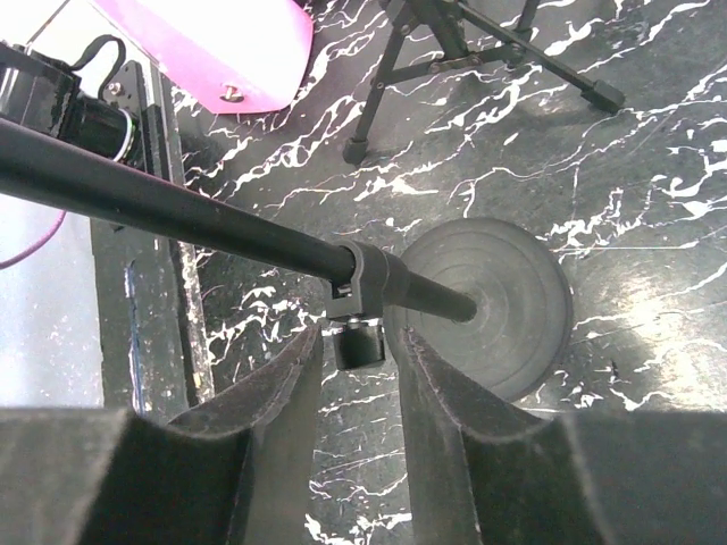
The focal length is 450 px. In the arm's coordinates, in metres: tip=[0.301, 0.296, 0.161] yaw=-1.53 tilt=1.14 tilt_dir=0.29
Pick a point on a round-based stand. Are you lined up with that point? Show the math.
Round-based stand: pixel (483, 258)
Going straight down, the gripper lands at: (359, 336)
Error right in the picture ≈ 0.009 m
Error up in the picture ≈ 0.058 m
Picture right, in the arm's axes = (cos(yaw), sin(yaw)) = (cos(-1.53), sin(-1.53)) = (0.041, -0.999)
Picture up, in the arm's axes = (-sin(yaw), cos(yaw)) = (0.999, 0.041)
Move = error right × picture right + error up × picture up = 0.009 × (0.041, -0.999) + 0.058 × (0.999, 0.041) = (0.058, -0.007) m
New position = tip + move = (0.301, 0.296) + (0.058, -0.007) = (0.359, 0.289) m
Distance to move = √(0.058² + (-0.007)²) = 0.058 m
Lined up (within 0.02 m)? 0.058 ≥ 0.02, so no
